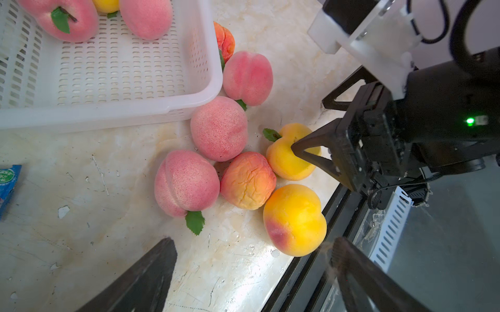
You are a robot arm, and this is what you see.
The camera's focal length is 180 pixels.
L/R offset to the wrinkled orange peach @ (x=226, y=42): left by 41 mm
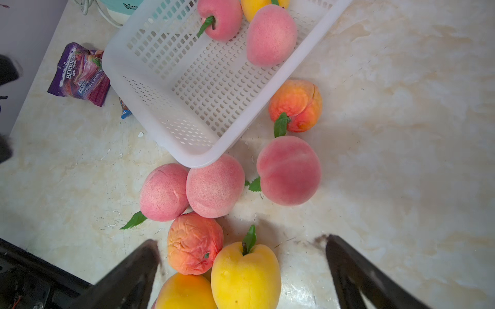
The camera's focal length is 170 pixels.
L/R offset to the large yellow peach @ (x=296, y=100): right by 67 mm
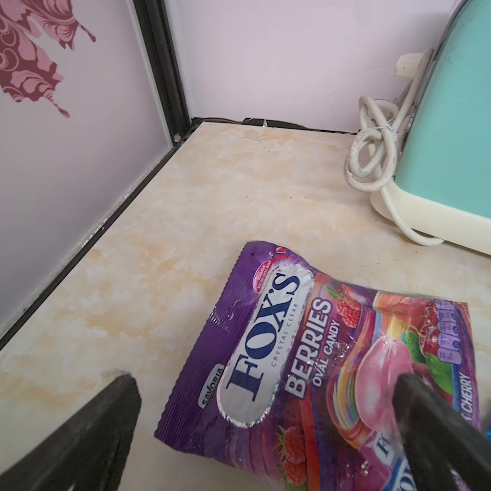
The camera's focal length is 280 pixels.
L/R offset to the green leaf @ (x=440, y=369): right by 98 mm
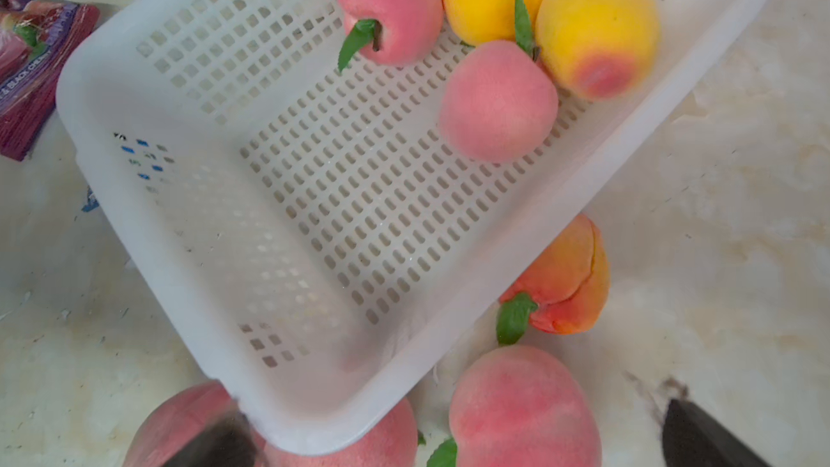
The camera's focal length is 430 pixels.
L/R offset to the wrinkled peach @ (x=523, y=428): right by 31 mm
